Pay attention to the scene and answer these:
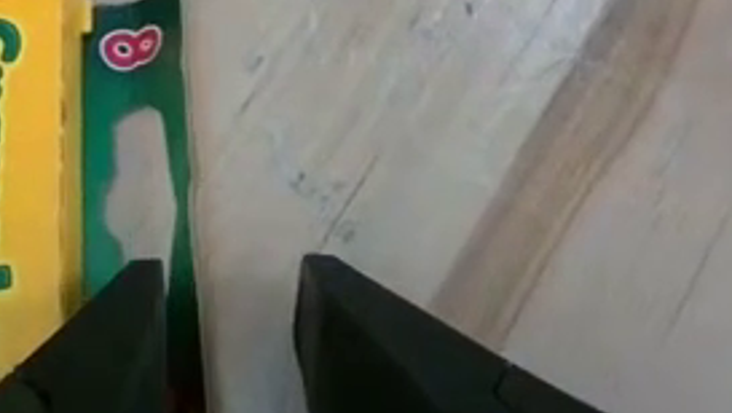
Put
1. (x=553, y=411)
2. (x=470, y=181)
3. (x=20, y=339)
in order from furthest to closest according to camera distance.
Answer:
(x=470, y=181) > (x=20, y=339) > (x=553, y=411)

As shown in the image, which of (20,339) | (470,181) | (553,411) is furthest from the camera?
(470,181)

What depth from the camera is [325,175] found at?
119mm

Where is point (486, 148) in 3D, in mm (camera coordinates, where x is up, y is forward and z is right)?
(8, 122, 15)

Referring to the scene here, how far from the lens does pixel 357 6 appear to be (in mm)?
131

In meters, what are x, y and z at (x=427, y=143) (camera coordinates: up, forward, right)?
(0.009, 0.122, 0.008)

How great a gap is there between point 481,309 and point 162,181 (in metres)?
0.04

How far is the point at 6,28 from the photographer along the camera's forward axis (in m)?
0.12

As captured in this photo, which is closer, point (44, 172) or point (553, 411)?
point (553, 411)

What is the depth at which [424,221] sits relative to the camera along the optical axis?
117mm

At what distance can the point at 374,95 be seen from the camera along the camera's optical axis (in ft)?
0.41

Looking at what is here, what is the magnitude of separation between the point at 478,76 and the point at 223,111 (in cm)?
3.6

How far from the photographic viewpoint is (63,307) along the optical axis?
101 mm

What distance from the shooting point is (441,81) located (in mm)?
126

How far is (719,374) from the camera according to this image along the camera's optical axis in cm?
11.2

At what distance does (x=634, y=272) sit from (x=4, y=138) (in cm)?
8.1

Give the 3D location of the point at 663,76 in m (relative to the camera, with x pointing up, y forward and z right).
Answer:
(0.018, 0.128, 0.039)

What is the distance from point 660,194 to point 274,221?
0.05 metres

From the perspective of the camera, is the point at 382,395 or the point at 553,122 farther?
the point at 553,122

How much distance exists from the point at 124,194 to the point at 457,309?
0.04m

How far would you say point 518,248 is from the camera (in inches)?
4.59

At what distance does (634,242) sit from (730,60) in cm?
3.1
